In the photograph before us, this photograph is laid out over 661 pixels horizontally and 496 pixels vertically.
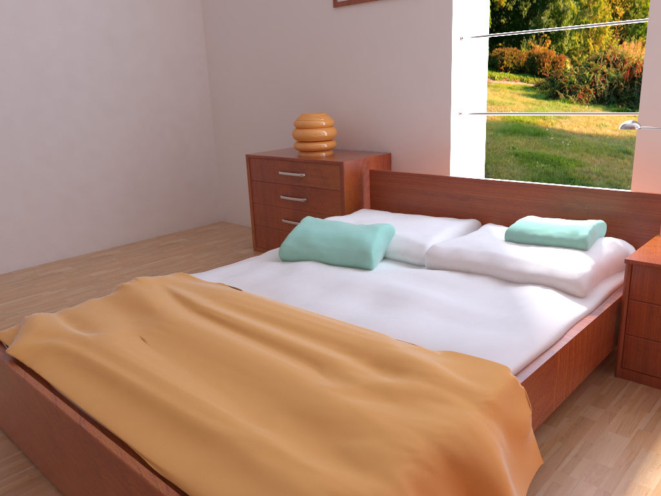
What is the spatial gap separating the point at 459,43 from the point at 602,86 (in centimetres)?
200

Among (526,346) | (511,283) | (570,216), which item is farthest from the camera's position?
(570,216)

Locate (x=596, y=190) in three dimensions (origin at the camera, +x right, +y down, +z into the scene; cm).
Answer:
(107, -23, 231)

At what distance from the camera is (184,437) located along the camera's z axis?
3.91ft

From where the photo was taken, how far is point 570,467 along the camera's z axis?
153cm

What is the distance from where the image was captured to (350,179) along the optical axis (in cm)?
306

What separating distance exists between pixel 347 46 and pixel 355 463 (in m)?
2.75

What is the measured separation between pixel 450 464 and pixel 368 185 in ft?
7.26

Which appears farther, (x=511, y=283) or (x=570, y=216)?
(x=570, y=216)

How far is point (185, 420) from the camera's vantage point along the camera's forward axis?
1229mm

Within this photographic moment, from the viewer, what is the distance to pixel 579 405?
181cm

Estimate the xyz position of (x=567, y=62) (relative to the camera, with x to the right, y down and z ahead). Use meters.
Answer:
(1.84, -1.44, 4.43)

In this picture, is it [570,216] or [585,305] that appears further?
[570,216]

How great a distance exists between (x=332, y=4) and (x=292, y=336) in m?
2.40

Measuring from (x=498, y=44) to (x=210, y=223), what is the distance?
108 inches

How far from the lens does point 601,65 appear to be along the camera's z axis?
4304 mm

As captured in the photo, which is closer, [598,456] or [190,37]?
[598,456]

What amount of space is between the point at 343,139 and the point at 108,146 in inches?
62.2

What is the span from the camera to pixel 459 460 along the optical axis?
1108 millimetres

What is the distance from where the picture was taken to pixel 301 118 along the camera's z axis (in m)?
3.27

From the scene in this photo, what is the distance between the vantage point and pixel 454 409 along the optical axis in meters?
1.21

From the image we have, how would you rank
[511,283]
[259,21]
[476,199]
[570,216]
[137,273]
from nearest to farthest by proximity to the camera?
1. [511,283]
2. [570,216]
3. [476,199]
4. [137,273]
5. [259,21]

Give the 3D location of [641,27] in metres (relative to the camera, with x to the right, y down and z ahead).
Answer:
(2.22, -1.58, 4.09)
